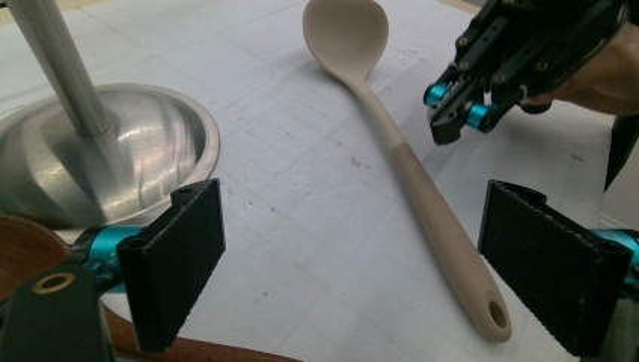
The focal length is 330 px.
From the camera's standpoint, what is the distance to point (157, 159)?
21.4 cm

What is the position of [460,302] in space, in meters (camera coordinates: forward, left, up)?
(0.179, -0.078, -0.067)

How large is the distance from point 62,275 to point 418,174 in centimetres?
19.2

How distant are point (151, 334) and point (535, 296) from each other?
88mm

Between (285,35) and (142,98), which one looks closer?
(142,98)

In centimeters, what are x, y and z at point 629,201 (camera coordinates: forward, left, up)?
(106.5, -101.4, -6.7)

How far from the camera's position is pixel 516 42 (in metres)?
0.216

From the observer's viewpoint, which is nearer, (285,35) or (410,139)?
(410,139)

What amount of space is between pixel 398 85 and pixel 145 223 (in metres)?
0.250

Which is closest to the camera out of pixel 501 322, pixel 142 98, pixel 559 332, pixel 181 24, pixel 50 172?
pixel 559 332

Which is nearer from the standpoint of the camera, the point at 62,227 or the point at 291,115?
the point at 62,227

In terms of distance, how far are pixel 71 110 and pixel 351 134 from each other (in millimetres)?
184

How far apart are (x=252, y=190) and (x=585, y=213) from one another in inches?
9.43

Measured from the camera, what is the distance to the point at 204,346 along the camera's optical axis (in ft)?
0.442

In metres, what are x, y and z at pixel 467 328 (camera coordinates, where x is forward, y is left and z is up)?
(0.171, -0.078, -0.077)

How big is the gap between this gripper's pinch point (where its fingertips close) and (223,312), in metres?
0.093

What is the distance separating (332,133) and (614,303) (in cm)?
21.1

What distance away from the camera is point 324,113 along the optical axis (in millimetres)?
274

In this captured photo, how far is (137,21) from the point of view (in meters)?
0.334

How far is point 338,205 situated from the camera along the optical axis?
0.697ft

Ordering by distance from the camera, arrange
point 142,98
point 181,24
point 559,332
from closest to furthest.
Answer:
1. point 559,332
2. point 142,98
3. point 181,24

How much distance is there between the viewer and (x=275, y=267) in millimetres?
179

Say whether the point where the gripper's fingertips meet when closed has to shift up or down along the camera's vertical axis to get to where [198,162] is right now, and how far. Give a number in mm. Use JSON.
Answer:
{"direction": "up", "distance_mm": 20}

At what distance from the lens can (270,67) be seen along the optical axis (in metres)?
0.310

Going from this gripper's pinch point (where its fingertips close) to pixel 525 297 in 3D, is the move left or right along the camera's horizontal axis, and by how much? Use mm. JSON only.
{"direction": "right", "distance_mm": 42}

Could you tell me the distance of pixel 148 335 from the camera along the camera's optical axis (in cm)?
6.8

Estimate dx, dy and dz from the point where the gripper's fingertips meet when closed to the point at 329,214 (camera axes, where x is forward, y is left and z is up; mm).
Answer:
(93, 3, -14)
